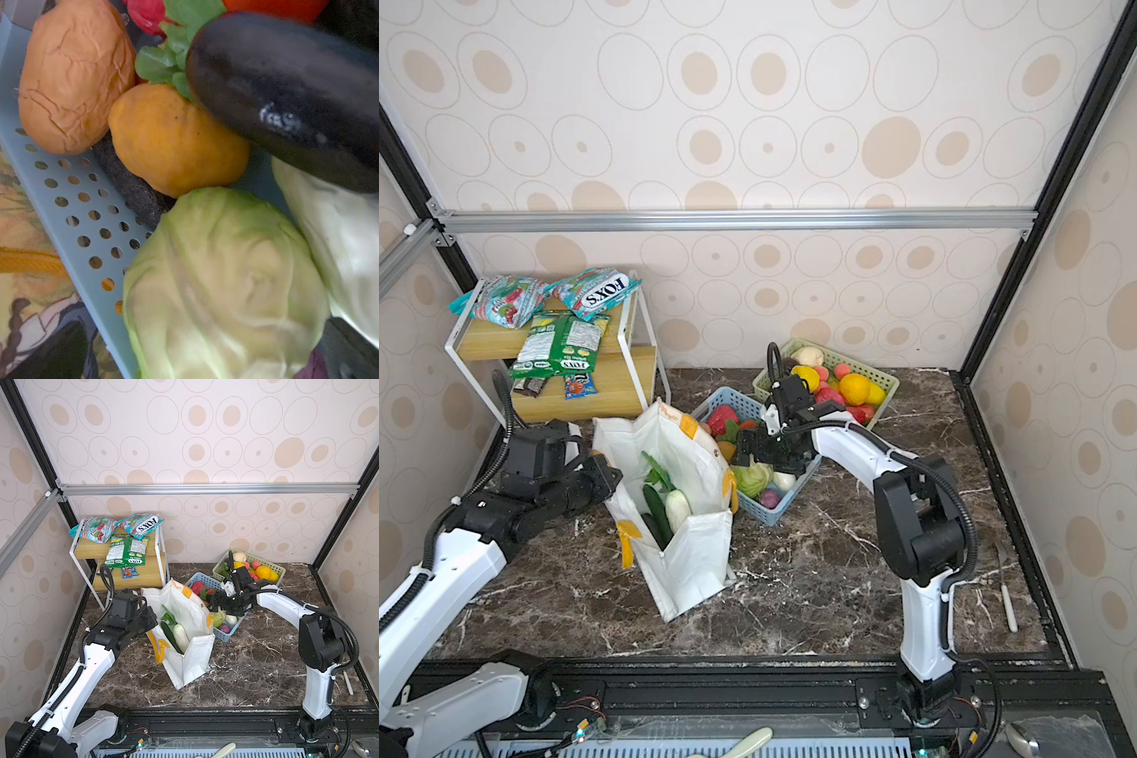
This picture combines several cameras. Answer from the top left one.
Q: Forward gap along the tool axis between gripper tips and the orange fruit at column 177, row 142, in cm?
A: 6.2
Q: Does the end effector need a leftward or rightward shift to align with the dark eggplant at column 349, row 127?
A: right
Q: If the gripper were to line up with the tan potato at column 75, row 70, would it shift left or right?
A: left
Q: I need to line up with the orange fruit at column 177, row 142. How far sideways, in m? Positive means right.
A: -0.013
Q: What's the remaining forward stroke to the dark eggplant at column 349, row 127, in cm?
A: 0.8
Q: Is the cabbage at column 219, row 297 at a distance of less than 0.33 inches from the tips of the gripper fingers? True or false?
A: false
